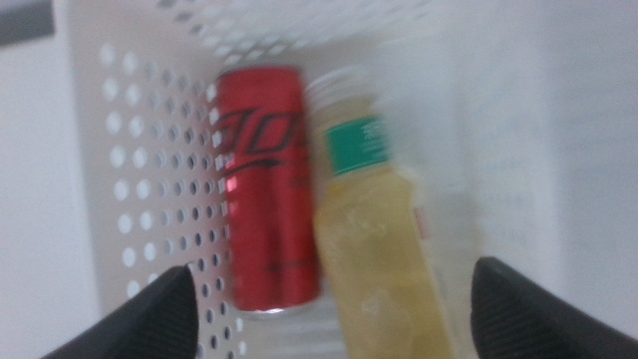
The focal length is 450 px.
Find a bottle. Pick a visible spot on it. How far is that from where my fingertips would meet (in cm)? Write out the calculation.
Where the fingertips would meet: at (334, 296), depth ≈ 11.9 cm
Bottle: at (366, 237), depth ≈ 22.9 cm
Forward = object depth - fingertip depth = 22.9 - 11.9 = 11.0 cm
Right of the fingertips ≈ 2.0 cm
Down from the fingertips ≈ -0.1 cm
Total distance = √(forward² + right² + down²) = √(11.0² + 2.0² + (-0.1)²) = 11.2 cm
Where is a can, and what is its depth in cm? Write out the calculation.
Location: (260, 125)
Opposite edges: (254, 66), (278, 314)
Size in pixels = √((278 - 254)² + (314 - 66)²) = 249 px
Physical size ≈ 14.5 cm
Distance = focal length × physical size / size in pixels = 450 × 14.5 / 249 = 26.2 cm
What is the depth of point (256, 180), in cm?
26.3
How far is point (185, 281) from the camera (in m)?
0.110
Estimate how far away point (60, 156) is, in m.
0.336
